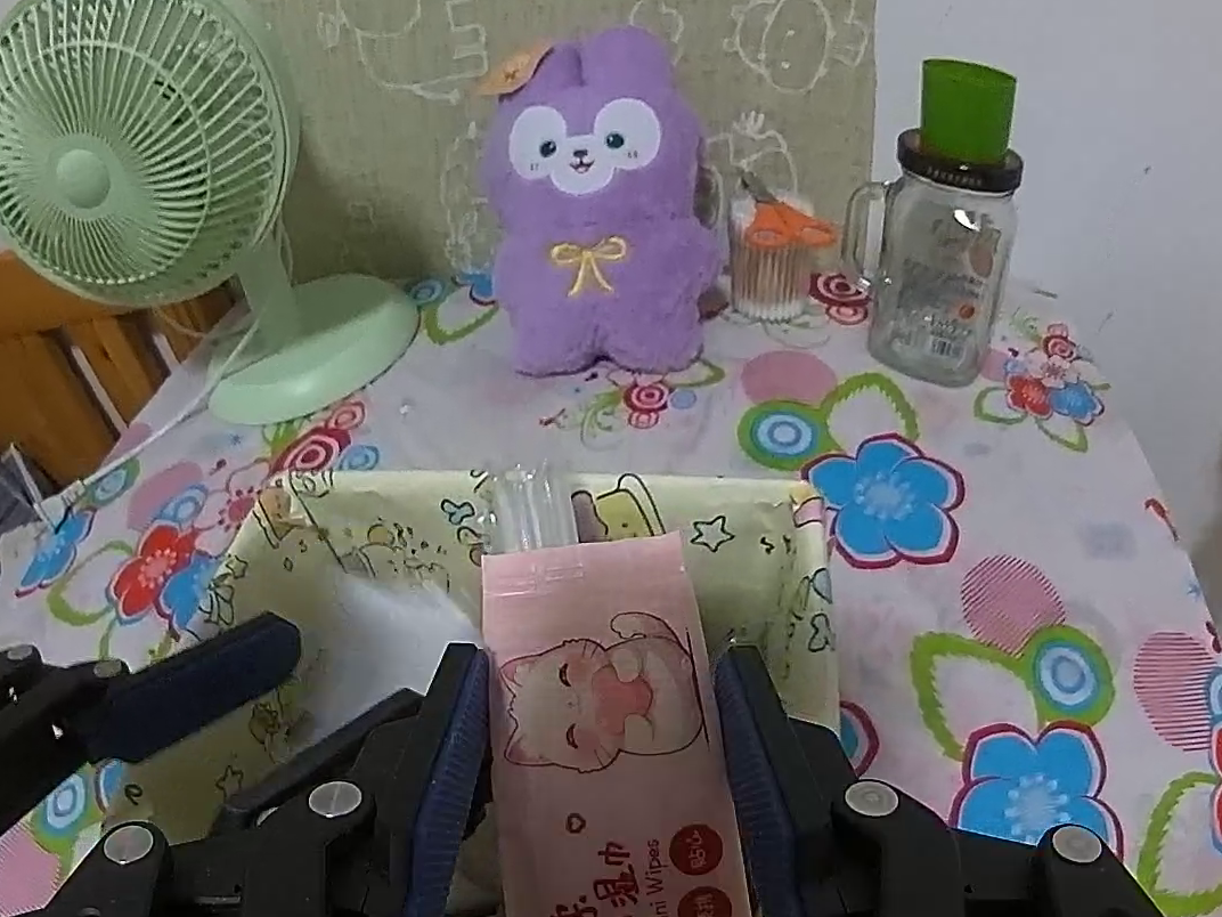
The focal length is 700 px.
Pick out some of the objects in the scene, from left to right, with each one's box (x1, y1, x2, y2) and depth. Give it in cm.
- purple plush toy: [480, 26, 722, 375]; 37.1 cm
- cotton swab container: [728, 193, 836, 323]; 37.8 cm
- orange scissors: [743, 198, 837, 250]; 38.0 cm
- glass mason jar mug: [844, 129, 1023, 386]; 33.2 cm
- green plastic cup: [919, 58, 1016, 163]; 27.9 cm

